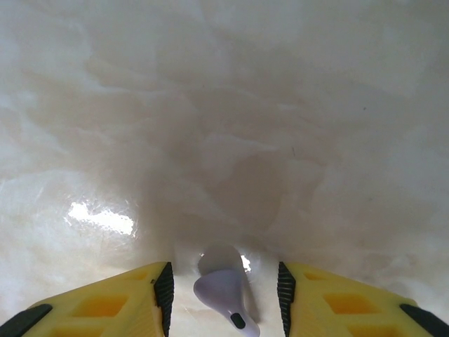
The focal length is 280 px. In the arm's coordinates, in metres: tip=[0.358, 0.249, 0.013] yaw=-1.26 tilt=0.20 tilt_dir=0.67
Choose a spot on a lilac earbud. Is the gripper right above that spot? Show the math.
Lilac earbud: at (217, 289)
Where the gripper would land: (226, 275)
Error right in the picture ≈ -0.002 m
Error up in the picture ≈ 0.000 m
Picture right, in the arm's axes = (cos(yaw), sin(yaw)) = (cos(-1.26), sin(-1.26)) = (0.306, -0.952)
Picture up, in the arm's axes = (-sin(yaw), cos(yaw)) = (0.952, 0.306)
Move = error right · picture right + error up · picture up = -0.002 · (0.306, -0.952) + 0.000 · (0.952, 0.306) = (-0.001, 0.002) m
New position = tip + move = (0.358, 0.249) + (-0.001, 0.002) = (0.357, 0.251) m
Length of the move = √((-0.001)² + 0.002²) = 0.002 m
Lined up (within 0.02 m)? 0.002 < 0.02, so yes
